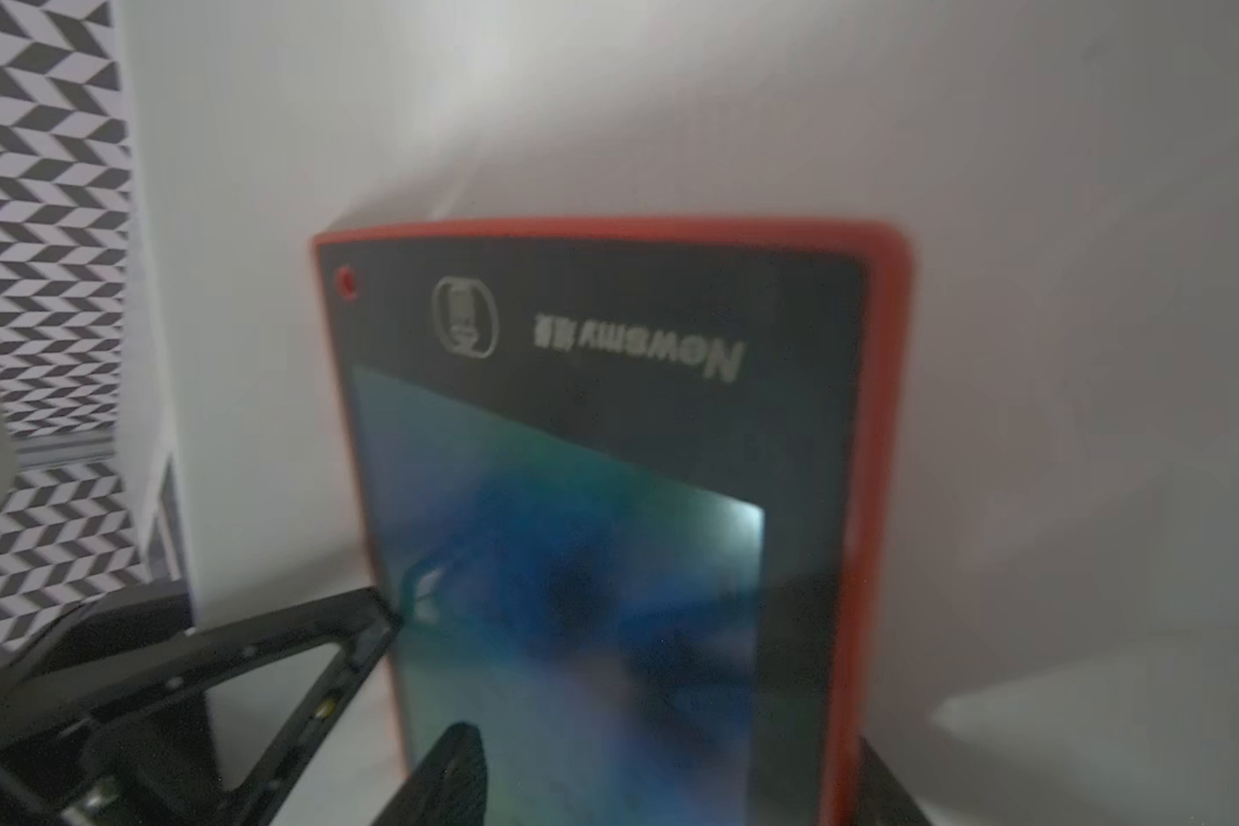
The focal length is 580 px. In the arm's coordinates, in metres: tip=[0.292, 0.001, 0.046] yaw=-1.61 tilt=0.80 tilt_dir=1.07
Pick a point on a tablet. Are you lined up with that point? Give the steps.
Tablet: at (619, 393)
Where the gripper would land if lowered vertically: (586, 744)
Error right in the picture ~ 0.007 m
Error up in the picture ~ 0.054 m
Picture right, in the arm's axes = (cos(yaw), sin(yaw)) = (cos(-1.61), sin(-1.61)) = (-0.039, -0.999)
Picture up, in the arm's axes = (-sin(yaw), cos(yaw)) = (0.999, -0.039)
Move = error right * picture right + error up * picture up = 0.007 * (-0.039, -0.999) + 0.054 * (0.999, -0.039) = (0.054, -0.009) m
Goal = tip + move = (0.292, 0.001) + (0.054, -0.009) = (0.346, -0.008) m
Distance to move = sqrt(0.054**2 + (-0.009)**2) = 0.055 m
Lined up (within 0.02 m)? 0.055 >= 0.02, so no
